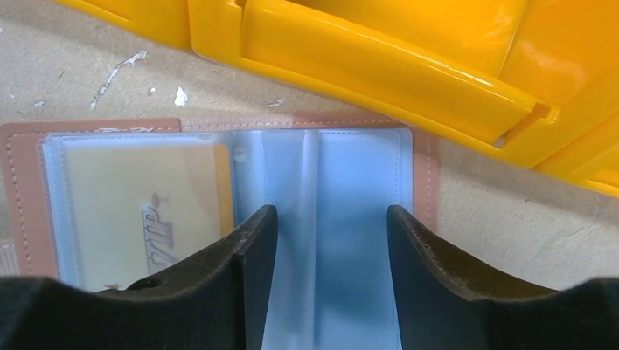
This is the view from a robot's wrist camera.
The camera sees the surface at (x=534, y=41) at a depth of 13.7 centimeters.
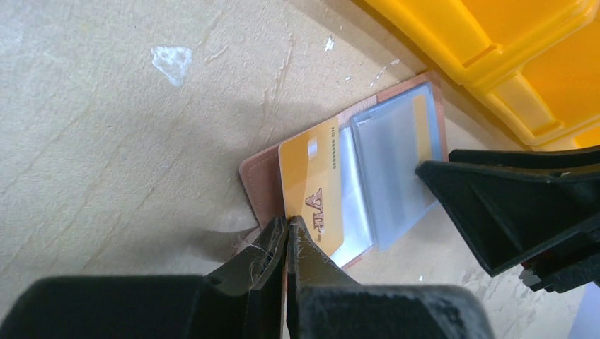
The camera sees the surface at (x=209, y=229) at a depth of 15.6 centimeters.
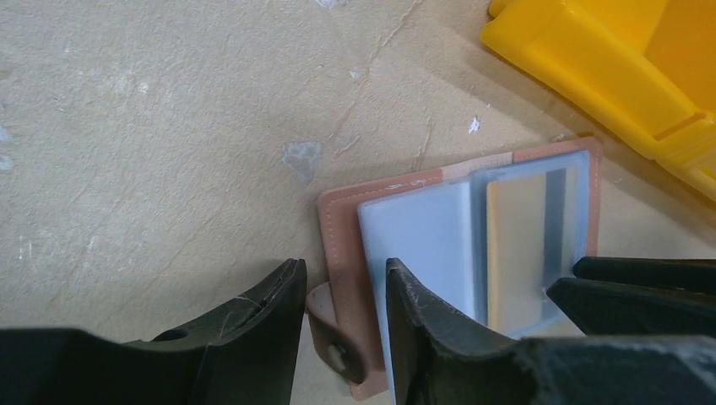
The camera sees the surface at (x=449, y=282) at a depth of 17.8 centimeters.
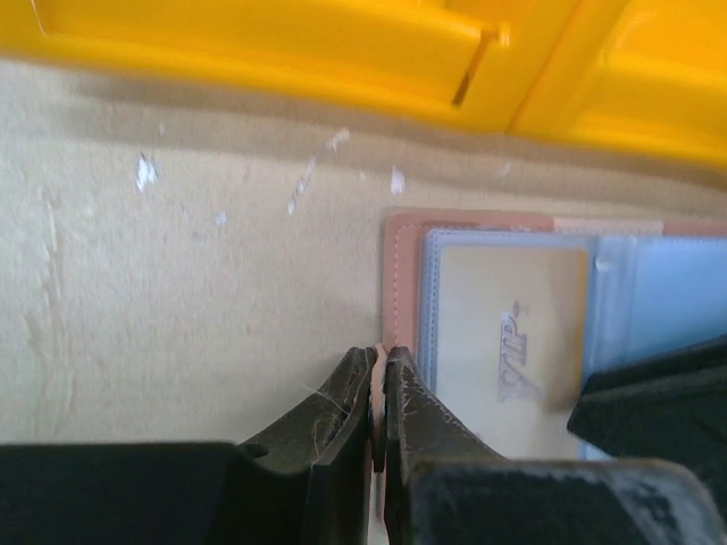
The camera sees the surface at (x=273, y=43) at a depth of 11.1 centimeters.
